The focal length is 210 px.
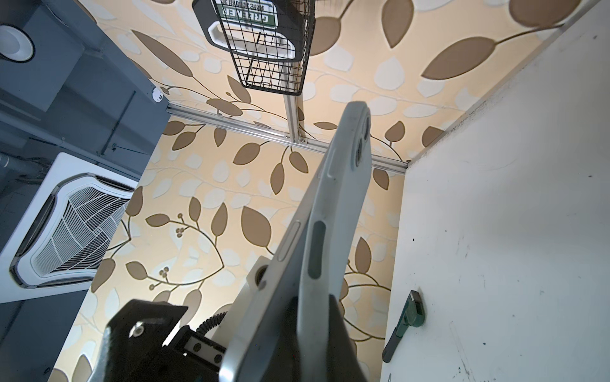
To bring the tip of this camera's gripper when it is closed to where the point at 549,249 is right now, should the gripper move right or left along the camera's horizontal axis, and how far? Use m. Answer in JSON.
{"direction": "right", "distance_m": 0.269}

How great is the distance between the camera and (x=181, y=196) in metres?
0.780

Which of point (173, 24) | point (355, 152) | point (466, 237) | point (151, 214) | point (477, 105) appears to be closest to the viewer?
point (355, 152)

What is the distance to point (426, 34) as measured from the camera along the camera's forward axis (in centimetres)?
36.8

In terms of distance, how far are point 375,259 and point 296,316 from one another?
28.59 inches

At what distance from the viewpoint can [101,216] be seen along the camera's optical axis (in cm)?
182.3

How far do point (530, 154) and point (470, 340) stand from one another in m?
0.266

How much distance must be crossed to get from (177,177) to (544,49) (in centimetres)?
99.2

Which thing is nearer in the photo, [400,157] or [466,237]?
[466,237]

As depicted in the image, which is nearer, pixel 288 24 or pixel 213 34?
pixel 288 24

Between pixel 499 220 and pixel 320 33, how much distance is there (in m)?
0.429

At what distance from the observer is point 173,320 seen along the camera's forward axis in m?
0.170

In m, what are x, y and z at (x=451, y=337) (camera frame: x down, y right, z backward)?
(0.240, 0.233, -0.361)

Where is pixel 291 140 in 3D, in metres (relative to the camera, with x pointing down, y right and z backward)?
(-0.158, -0.080, -0.796)

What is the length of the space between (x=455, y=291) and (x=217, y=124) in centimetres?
88.1

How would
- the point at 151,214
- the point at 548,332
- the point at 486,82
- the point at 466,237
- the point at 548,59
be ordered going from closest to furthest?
the point at 548,332 → the point at 548,59 → the point at 466,237 → the point at 486,82 → the point at 151,214

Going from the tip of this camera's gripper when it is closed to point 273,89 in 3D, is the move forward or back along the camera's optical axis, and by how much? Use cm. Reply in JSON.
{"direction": "forward", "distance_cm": 22.4}

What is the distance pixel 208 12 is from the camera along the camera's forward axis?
0.810 feet

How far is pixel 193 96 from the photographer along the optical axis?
2.499 feet

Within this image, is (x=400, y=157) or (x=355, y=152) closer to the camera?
(x=355, y=152)

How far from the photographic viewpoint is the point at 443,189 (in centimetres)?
48.6

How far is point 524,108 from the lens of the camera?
320 mm

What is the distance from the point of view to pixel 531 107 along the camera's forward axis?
30.8 centimetres

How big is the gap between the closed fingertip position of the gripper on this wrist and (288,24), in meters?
0.271

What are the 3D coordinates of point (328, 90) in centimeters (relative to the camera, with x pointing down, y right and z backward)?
(-23.1, 3.9, -55.4)

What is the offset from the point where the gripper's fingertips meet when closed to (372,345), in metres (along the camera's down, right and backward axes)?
(0.419, 0.187, -0.577)

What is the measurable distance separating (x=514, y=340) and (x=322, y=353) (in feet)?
1.091
